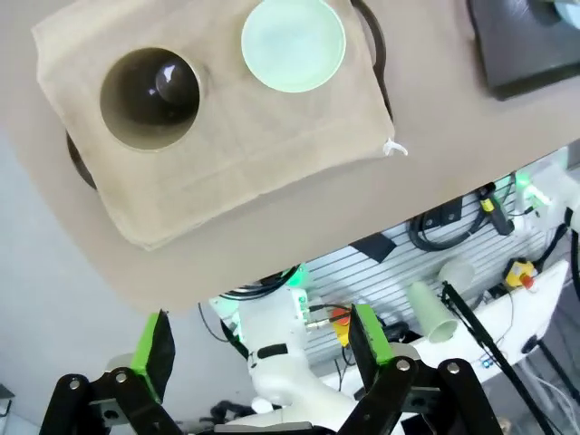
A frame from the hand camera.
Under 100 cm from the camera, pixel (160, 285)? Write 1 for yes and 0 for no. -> 1
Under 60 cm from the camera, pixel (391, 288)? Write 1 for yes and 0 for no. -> 0
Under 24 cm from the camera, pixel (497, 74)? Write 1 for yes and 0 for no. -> 0
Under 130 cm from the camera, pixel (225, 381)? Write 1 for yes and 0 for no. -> 0
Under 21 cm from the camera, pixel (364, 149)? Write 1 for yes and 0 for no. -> 0
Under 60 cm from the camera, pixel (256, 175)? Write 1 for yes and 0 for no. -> 1
